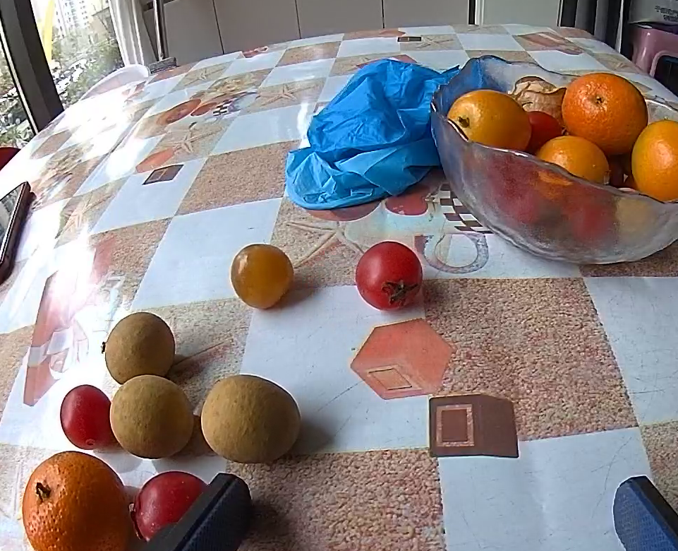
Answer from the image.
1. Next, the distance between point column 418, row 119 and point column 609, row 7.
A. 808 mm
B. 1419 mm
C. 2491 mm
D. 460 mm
B
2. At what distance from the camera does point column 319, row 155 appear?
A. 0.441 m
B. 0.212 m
B
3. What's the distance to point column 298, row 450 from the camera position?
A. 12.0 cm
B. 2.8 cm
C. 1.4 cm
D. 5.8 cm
A
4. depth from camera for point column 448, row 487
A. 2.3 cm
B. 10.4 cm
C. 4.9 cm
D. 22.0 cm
B
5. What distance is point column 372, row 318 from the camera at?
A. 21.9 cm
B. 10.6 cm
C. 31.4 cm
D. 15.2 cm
D
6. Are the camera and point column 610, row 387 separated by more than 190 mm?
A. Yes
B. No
B
